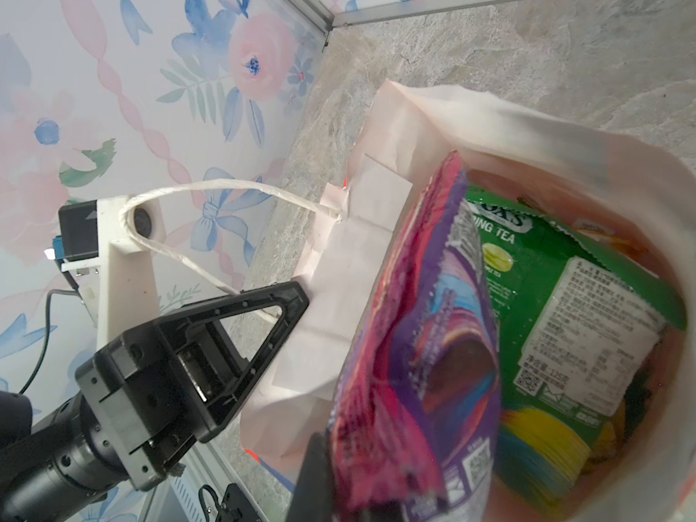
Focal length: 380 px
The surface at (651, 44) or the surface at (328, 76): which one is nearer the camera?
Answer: the surface at (651, 44)
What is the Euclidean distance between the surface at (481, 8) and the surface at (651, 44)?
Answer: roughly 20.1 centimeters
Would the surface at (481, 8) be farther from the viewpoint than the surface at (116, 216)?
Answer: yes
